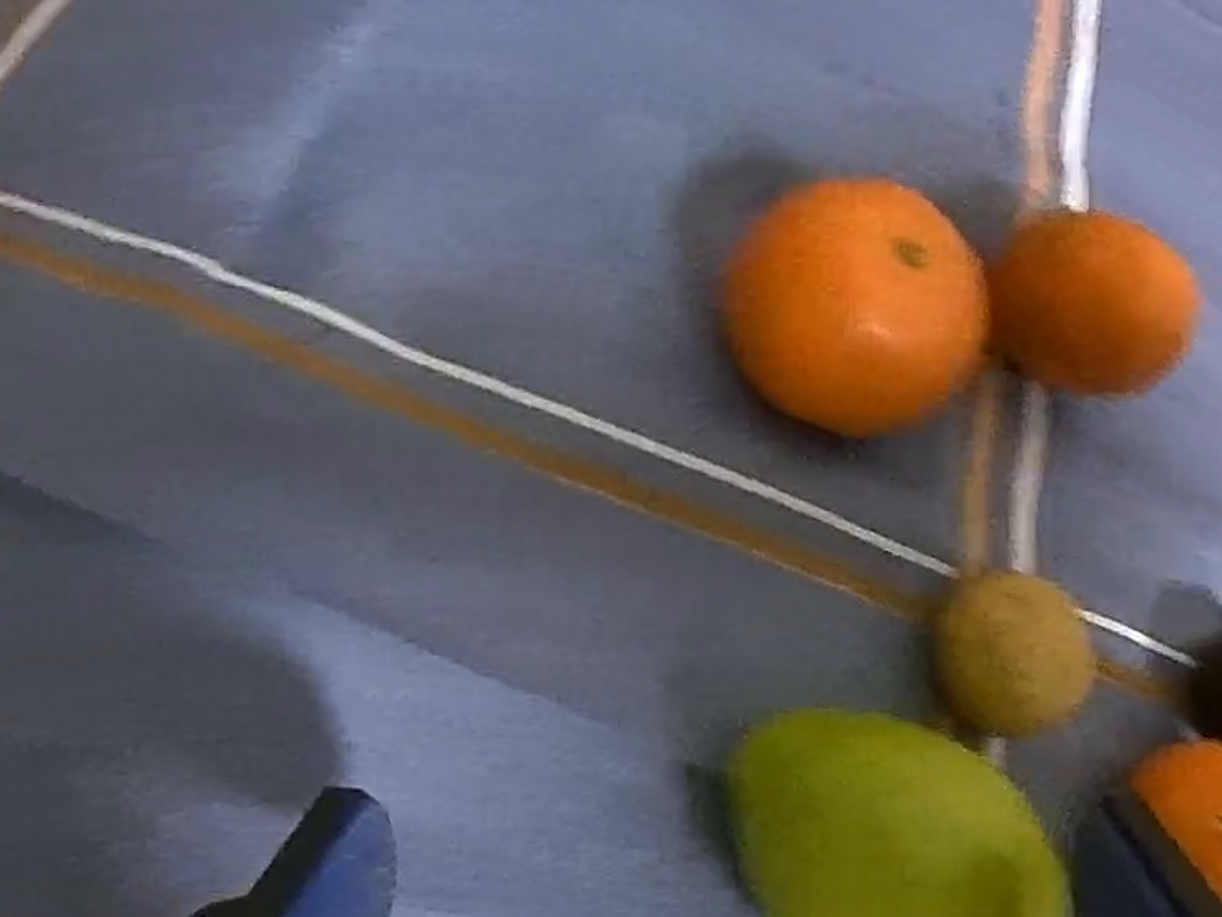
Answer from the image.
Width of the orange near (x=858, y=311) greater than 0.08 m? True or false?

false

What's the range from the camera to the green fruit near (x=904, y=875) in metres?

0.119 m from the camera.

How much distance lies between the orange near (x=858, y=311) and the green fruit near (x=904, y=875), point to point in metres?

They're about 0.076 m apart.

Give the depth of the orange near (x=858, y=311) relative to the camera. I need it in metres.

It's about 0.138 m away.

